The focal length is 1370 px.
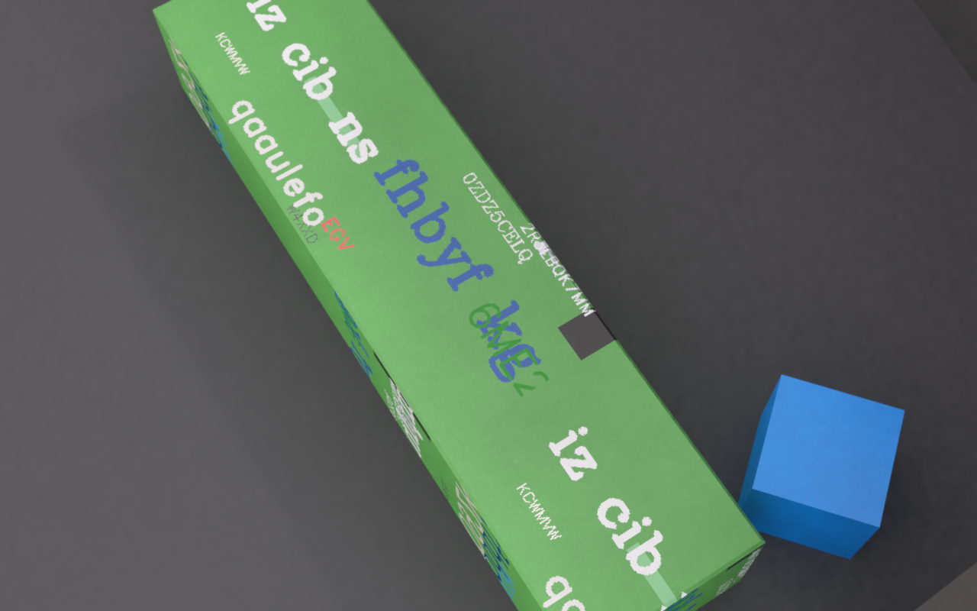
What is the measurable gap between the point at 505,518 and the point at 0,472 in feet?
0.438

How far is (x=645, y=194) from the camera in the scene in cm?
37.2

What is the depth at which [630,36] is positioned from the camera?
39.4cm

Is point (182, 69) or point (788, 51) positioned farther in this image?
point (788, 51)

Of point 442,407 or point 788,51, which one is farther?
point 788,51

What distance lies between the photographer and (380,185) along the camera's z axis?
33.2 centimetres

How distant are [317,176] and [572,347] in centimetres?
7.6

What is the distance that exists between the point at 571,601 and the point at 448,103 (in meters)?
0.156

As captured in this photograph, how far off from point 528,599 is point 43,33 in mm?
221

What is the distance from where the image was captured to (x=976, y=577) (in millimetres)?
198

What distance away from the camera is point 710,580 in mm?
294

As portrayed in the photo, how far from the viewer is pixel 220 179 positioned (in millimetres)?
376

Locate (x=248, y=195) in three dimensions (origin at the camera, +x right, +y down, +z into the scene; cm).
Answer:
(-6.5, -3.0, 37.4)

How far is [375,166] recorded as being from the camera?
1.095 feet

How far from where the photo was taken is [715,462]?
0.341 meters

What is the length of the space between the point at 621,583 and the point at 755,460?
0.052 m

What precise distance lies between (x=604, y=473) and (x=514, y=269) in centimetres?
5.4

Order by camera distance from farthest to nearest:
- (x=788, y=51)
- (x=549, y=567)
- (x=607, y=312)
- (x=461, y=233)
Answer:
(x=788, y=51) > (x=607, y=312) > (x=461, y=233) > (x=549, y=567)

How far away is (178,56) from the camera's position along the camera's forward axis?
356 millimetres

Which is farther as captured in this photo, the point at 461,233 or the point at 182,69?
the point at 182,69

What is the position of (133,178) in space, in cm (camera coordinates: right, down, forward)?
(-9.8, -3.5, 37.6)

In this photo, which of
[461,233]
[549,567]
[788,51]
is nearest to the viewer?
[549,567]

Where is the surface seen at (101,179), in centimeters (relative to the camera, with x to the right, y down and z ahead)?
(-10.6, -3.5, 37.6)
